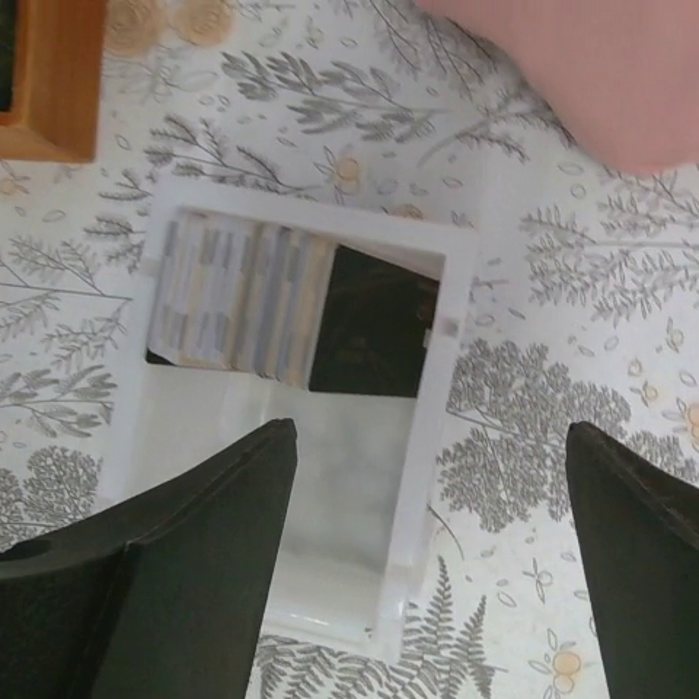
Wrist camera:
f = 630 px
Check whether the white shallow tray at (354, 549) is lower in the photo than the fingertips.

Yes.

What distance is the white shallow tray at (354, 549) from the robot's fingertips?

6.8 inches.

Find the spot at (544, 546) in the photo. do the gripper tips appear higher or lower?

Higher.

